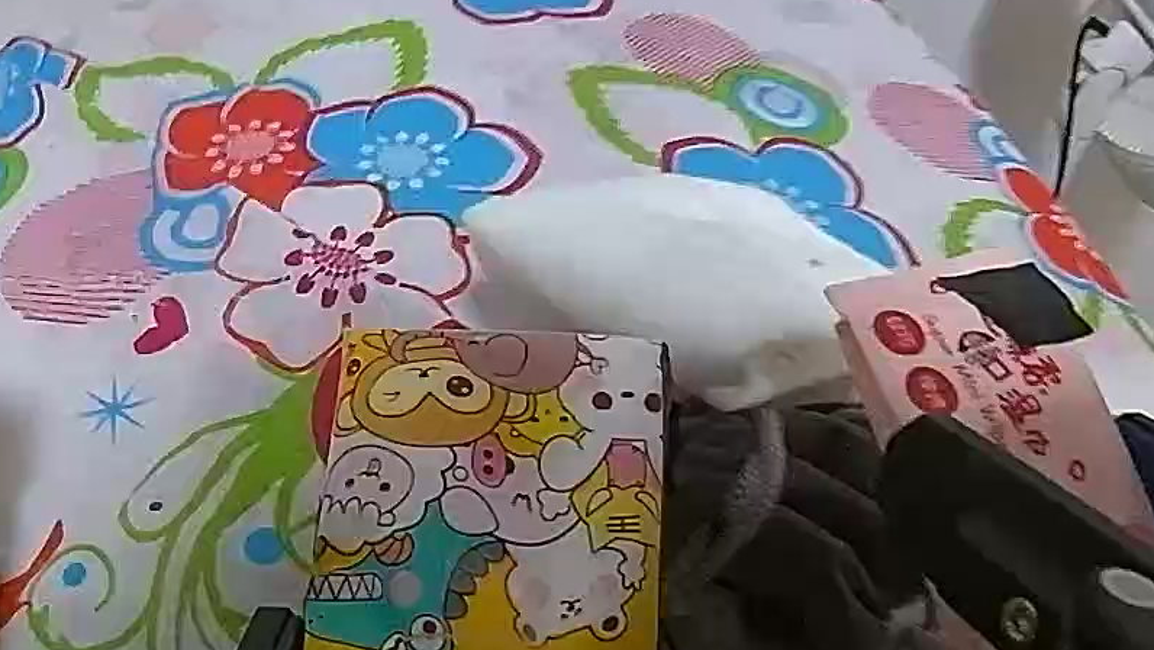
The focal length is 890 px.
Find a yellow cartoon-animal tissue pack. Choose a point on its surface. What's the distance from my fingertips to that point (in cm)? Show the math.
Where the fingertips would meet: pixel (464, 635), depth ≈ 13.1 cm
Yellow cartoon-animal tissue pack: pixel (486, 543), depth ≈ 11.7 cm
Forward = object depth - fingertip depth = 11.7 - 13.1 = -1.4 cm
Right of the fingertips ≈ 0.3 cm
Down from the fingertips ≈ -1.6 cm
Straight-line distance = sqrt(forward^2 + right^2 + down^2) = sqrt((-1.4)^2 + 0.3^2 + (-1.6)^2) = 2.1 cm
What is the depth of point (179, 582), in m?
0.174
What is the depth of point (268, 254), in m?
0.235
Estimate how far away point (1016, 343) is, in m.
0.119
